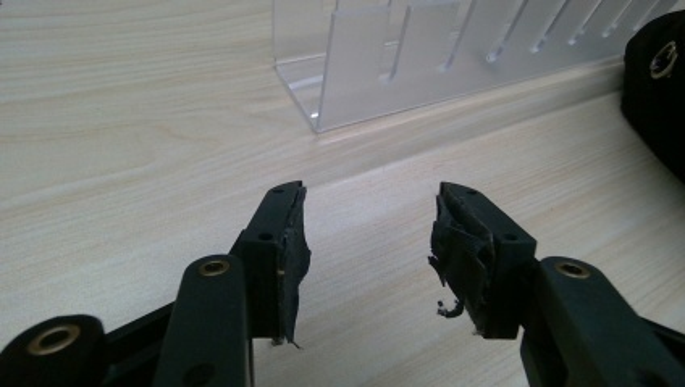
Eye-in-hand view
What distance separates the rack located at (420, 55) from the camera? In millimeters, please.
Around 177 mm.

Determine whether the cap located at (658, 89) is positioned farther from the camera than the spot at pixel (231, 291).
Yes

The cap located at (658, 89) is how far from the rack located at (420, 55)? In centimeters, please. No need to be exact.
My estimate is 17 cm.

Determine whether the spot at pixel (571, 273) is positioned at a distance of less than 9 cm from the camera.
Yes

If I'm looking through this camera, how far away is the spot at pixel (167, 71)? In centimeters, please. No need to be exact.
21 cm.

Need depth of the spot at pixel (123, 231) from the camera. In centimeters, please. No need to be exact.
I'd estimate 15 cm.

